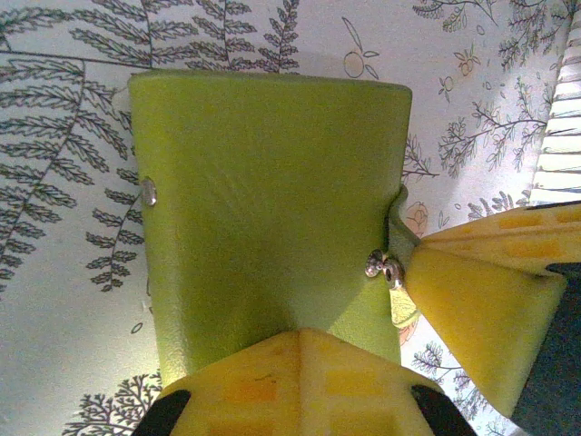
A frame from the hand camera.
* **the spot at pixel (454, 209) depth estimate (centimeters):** 16
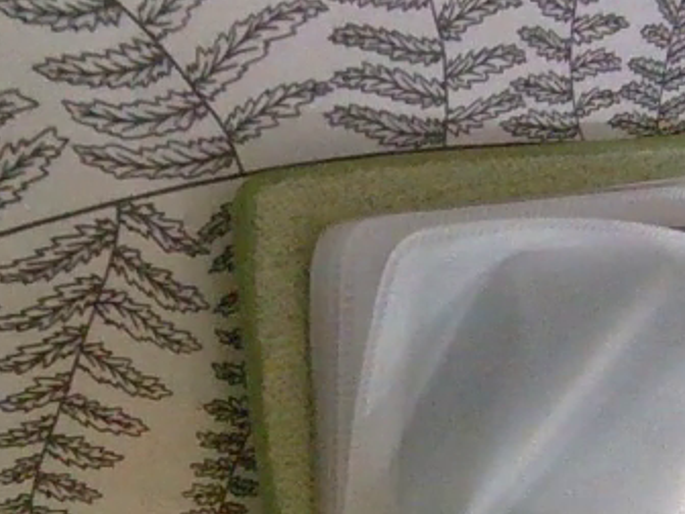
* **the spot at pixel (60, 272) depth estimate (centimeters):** 8
